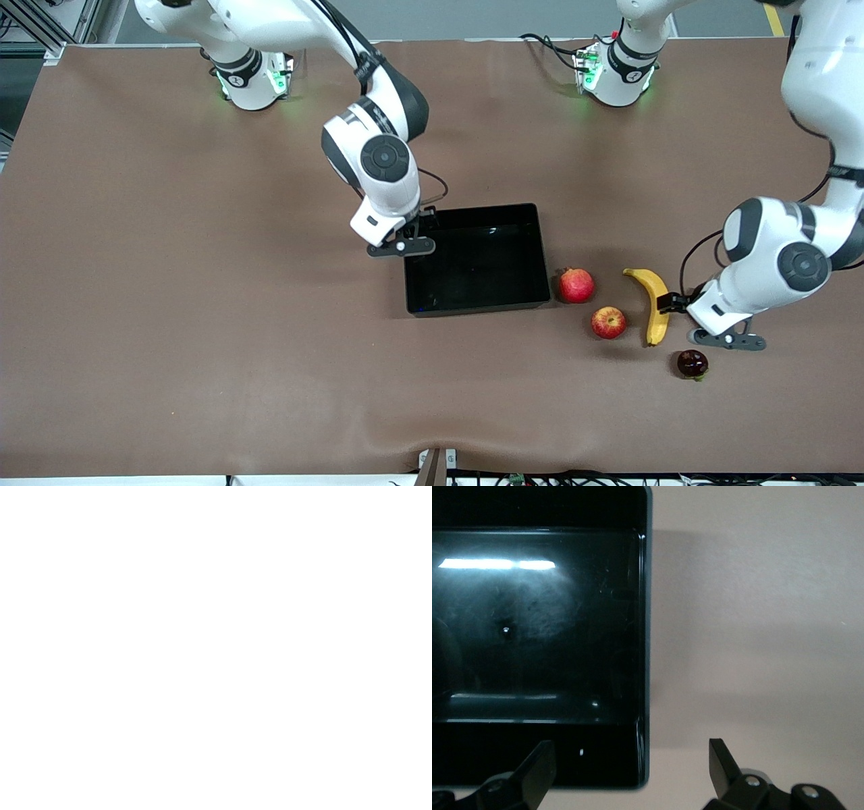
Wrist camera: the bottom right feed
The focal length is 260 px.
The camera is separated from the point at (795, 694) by thirty-one centimetres.
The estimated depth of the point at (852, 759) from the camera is thirty-two centimetres.
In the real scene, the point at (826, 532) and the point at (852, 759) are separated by twenty-seven centimetres, point to point.
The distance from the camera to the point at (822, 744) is thirty-two centimetres.
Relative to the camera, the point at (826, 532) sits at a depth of twenty-seven centimetres.
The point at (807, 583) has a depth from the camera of twenty-eight centimetres.
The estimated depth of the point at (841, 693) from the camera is thirty-one centimetres.
